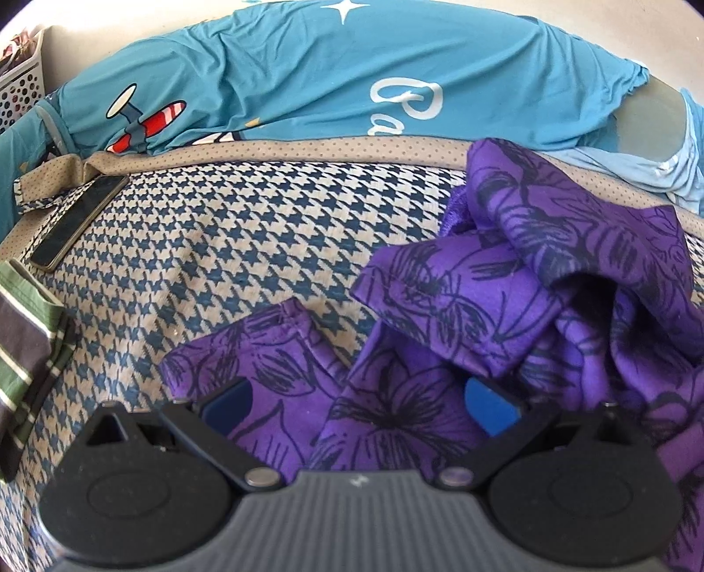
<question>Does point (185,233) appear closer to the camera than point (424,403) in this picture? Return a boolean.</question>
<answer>false</answer>
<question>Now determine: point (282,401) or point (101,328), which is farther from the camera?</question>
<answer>Point (101,328) is further.</answer>
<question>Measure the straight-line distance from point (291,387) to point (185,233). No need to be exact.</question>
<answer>My estimate is 174 mm.</answer>
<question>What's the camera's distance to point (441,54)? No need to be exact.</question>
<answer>Close to 256 mm.</answer>
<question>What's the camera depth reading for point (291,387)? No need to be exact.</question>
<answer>It's about 188 mm away.</answer>
